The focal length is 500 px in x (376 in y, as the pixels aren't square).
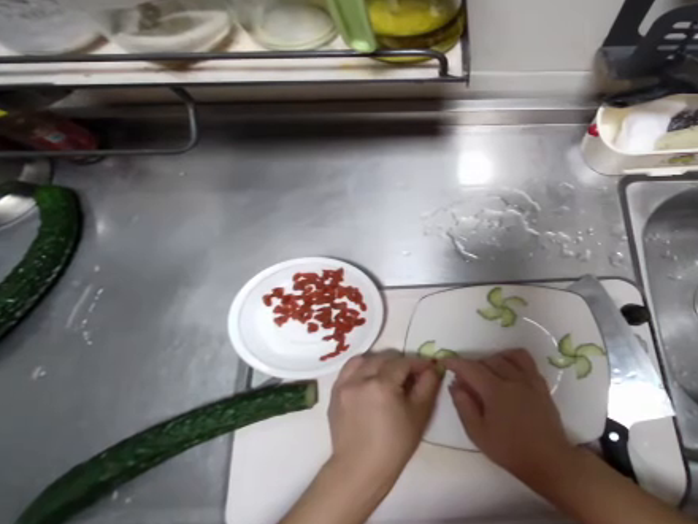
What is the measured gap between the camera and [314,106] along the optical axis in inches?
22.94

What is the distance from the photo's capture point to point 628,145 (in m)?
0.462

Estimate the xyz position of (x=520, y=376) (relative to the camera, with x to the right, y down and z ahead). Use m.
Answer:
(0.142, 0.121, 0.420)

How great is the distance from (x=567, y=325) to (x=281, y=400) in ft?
0.885

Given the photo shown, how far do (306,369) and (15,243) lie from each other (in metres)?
0.406

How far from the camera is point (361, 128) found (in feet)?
1.951

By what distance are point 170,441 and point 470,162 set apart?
0.448 metres

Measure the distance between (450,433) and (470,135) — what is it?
404mm

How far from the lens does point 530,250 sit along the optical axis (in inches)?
20.06

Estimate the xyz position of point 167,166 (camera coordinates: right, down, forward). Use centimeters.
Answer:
(-21.4, -15.8, 64.7)

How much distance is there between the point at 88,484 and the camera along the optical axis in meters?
0.521

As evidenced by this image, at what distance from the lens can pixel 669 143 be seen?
1.476ft

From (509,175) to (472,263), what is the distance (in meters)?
0.141

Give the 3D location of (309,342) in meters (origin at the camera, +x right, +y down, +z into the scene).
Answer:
(-0.032, 0.096, 0.524)

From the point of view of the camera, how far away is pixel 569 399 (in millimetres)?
461

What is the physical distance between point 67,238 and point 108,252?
1.68 inches

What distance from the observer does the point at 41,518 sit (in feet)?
1.748

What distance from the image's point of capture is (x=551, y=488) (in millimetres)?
375
